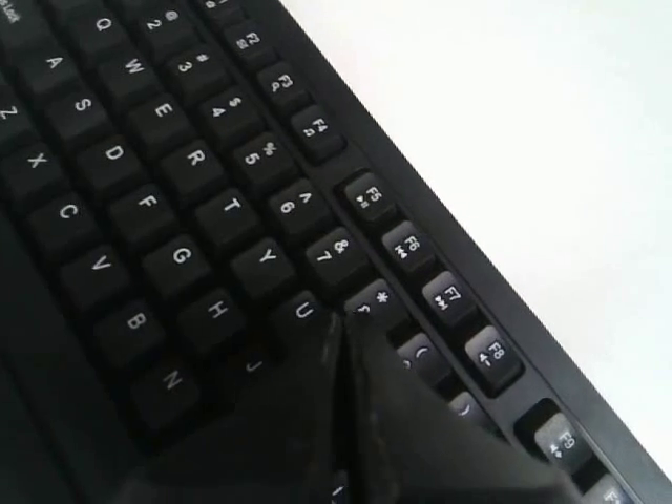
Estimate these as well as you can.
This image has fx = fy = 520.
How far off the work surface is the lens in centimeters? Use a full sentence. The lens's height over the work surface is 16.2cm.
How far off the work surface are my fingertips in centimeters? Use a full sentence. To bring its tips level with the work surface, the hand must descend 3.8cm.
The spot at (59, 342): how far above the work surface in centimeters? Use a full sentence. The spot at (59, 342) is 1.9cm above the work surface.
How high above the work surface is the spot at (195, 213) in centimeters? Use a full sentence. Measured up from the work surface, the spot at (195, 213) is at 2.0cm.
